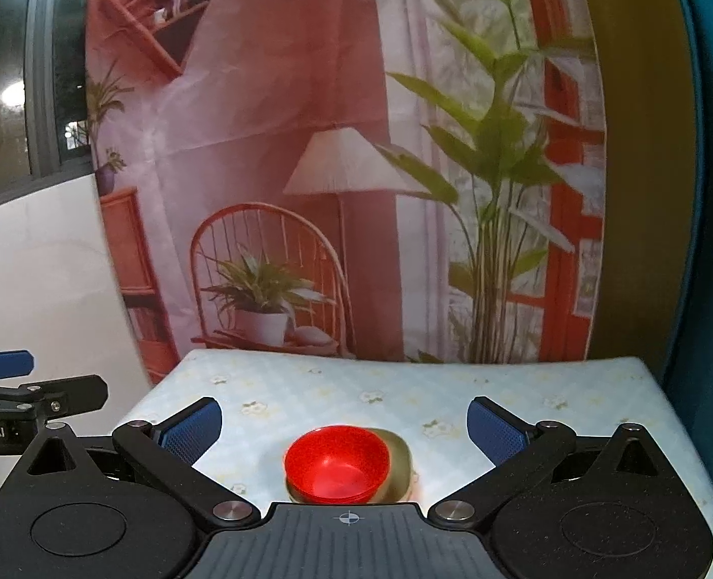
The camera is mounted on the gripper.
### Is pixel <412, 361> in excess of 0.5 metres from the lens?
Yes

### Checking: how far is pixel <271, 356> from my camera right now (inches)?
31.3 inches

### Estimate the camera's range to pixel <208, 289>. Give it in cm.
90.3 centimetres

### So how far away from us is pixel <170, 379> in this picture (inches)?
28.8 inches

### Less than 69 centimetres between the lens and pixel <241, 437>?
Yes

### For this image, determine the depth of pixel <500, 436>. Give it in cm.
10.2 centimetres

